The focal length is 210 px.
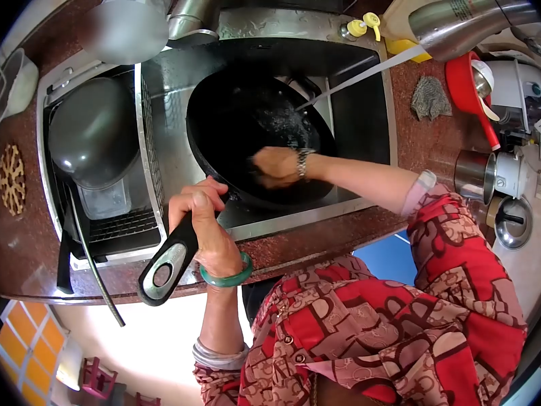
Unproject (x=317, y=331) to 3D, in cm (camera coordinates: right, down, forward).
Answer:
(4.9, 13.9, 18.9)

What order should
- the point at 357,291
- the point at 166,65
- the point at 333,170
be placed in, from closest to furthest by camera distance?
the point at 357,291 → the point at 333,170 → the point at 166,65

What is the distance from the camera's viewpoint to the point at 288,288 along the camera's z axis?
0.366 m

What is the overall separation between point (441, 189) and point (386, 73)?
27.1 centimetres

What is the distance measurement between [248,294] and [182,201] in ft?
1.405

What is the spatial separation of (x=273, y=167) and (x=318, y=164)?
0.226ft

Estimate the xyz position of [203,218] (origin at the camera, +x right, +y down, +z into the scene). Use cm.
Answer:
(-6.0, 1.4, 18.1)

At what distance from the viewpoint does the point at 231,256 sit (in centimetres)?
19.6

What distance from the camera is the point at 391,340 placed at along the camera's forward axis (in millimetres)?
131

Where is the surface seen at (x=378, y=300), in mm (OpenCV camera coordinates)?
(110, 101, 176)

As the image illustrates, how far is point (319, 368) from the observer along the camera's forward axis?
0.134m

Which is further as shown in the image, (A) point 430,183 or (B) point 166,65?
(B) point 166,65

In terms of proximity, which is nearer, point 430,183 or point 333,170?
point 430,183

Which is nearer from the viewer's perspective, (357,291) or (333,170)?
(357,291)

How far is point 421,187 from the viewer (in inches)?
8.52

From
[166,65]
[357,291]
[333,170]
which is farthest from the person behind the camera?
[166,65]

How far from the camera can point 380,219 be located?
41.9cm

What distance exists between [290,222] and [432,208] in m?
0.231

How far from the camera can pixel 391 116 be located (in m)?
0.351

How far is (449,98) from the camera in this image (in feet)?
1.241

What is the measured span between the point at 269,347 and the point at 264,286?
0.325m

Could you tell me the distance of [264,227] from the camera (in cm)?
34.7

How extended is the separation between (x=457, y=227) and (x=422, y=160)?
330 mm
